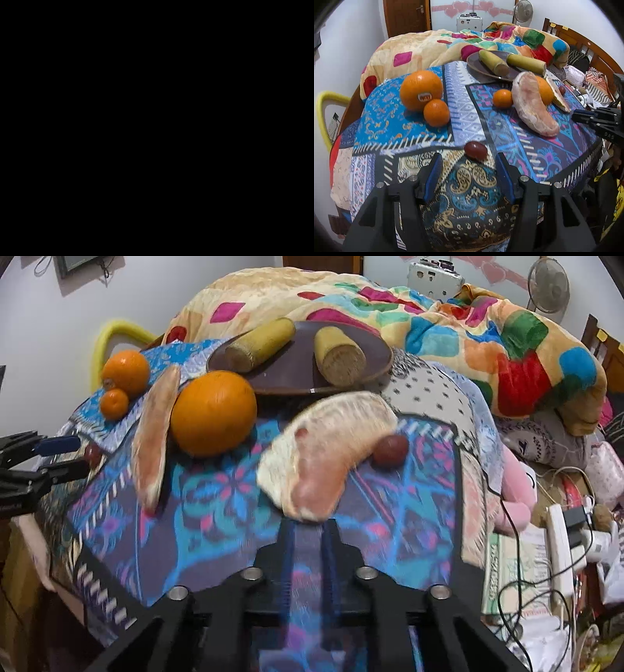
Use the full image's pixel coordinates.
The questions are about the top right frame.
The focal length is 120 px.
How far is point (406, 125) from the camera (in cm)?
15.5
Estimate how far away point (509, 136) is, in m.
0.15
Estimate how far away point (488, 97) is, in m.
0.20
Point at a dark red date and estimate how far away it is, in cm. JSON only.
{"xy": [475, 151], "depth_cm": 12.1}
